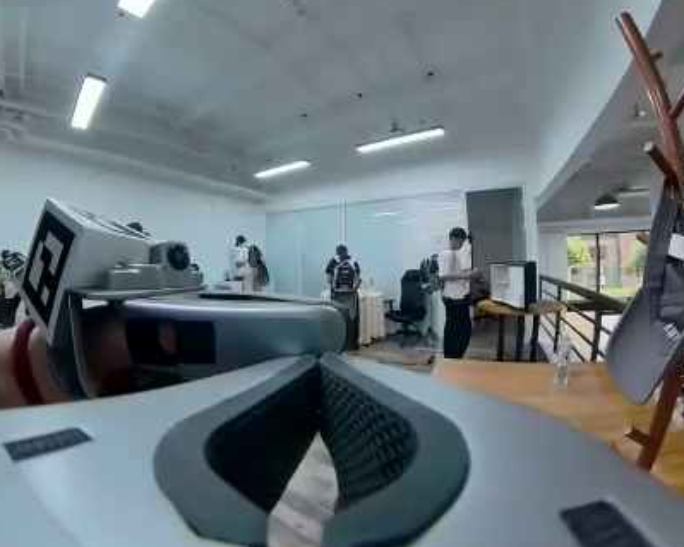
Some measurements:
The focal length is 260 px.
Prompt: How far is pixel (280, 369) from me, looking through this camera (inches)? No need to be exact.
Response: 4 inches

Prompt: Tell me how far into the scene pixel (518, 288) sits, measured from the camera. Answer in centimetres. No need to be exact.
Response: 235 centimetres

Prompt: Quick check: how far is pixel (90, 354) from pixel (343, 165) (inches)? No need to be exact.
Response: 200 inches

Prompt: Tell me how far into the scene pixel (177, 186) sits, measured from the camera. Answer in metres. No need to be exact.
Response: 4.08 metres

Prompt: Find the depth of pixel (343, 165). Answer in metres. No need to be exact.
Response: 4.72 metres

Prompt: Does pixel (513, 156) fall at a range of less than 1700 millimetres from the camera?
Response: no

